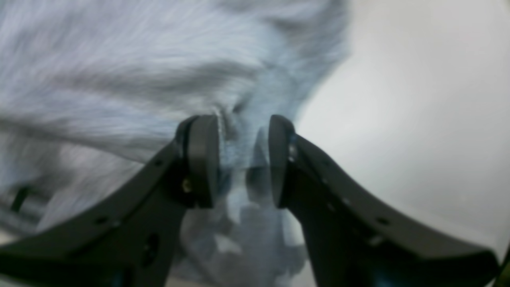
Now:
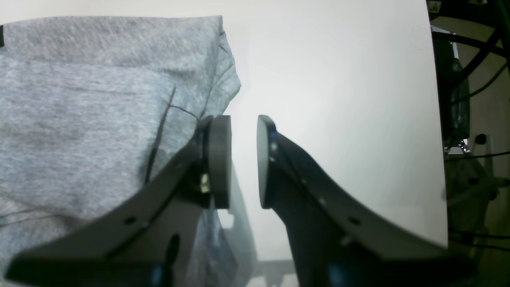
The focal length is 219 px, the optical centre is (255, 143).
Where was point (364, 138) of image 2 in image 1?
[477, 134]
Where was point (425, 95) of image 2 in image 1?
out of view
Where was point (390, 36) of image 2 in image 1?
out of view
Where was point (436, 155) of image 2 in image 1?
out of view
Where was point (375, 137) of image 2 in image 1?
[491, 138]
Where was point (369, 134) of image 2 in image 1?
[485, 132]
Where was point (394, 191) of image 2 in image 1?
[486, 209]
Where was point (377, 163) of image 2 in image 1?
[481, 170]
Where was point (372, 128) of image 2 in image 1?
[491, 126]
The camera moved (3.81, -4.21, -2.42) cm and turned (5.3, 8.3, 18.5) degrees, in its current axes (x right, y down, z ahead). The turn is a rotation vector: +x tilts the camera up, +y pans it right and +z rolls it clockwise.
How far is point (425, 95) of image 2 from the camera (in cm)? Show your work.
Match in image 1: out of view, so can't triangulate
Estimated depth ≈ 28.2 cm
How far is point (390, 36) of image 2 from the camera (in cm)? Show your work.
Match in image 1: out of view, so can't triangulate
Estimated depth ≈ 27.2 cm
